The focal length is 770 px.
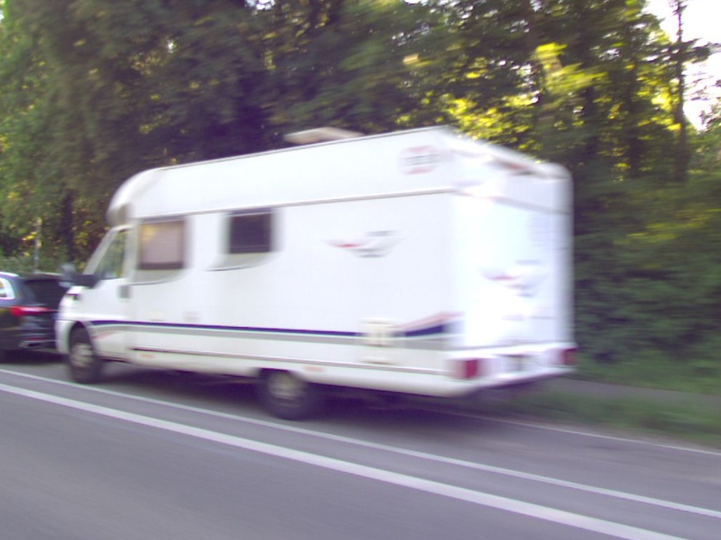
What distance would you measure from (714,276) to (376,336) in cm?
691

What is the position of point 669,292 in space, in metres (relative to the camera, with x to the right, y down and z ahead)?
(4.71, 0.34, 11.83)

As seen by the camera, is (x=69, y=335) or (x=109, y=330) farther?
(x=69, y=335)

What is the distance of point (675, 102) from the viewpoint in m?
14.7

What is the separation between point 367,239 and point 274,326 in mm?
1386

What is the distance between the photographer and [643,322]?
1211 centimetres

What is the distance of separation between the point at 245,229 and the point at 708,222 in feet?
26.0

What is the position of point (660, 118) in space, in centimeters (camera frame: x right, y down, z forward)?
(560, -277, 1440)

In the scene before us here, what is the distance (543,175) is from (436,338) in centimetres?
229

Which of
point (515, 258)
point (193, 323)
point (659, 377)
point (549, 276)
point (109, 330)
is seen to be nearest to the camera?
point (515, 258)

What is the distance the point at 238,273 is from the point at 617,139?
9.43 m

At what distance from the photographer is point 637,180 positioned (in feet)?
39.8

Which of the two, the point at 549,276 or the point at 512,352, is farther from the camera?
the point at 549,276

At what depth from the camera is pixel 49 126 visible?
20.0 m

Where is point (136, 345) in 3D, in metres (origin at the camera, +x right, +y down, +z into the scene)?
(-2.61, 0.85, 8.89)

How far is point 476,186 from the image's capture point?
258 inches

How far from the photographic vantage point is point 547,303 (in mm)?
7681

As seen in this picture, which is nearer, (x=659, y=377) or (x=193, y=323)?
(x=193, y=323)

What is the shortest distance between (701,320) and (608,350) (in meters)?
1.47

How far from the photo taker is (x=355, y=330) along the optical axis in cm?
699

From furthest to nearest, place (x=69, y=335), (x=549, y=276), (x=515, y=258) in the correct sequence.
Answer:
(x=69, y=335) → (x=549, y=276) → (x=515, y=258)

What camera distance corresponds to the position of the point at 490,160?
267 inches

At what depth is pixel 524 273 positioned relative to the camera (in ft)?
24.0
